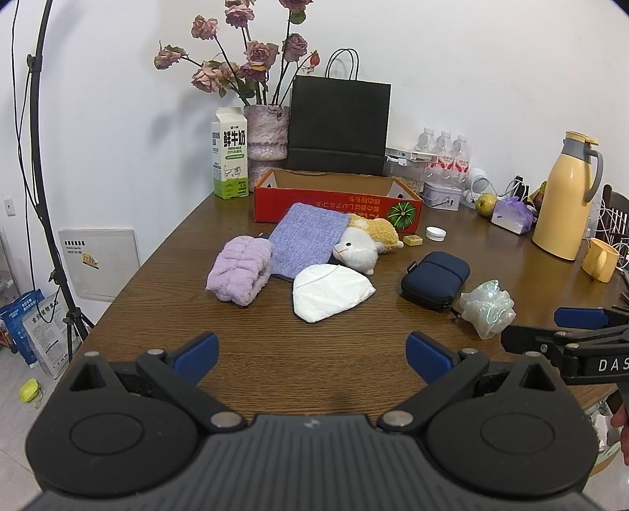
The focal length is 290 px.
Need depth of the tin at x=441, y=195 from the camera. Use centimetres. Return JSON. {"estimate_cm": 75.7}
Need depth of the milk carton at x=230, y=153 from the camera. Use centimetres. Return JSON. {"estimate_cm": 66.4}
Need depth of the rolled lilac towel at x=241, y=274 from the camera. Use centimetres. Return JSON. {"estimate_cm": 31.1}
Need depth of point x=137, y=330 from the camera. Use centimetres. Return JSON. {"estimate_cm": 26.6}
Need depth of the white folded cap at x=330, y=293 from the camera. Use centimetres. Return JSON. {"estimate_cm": 33.6}
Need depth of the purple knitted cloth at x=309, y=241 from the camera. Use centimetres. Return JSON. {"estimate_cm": 40.9}
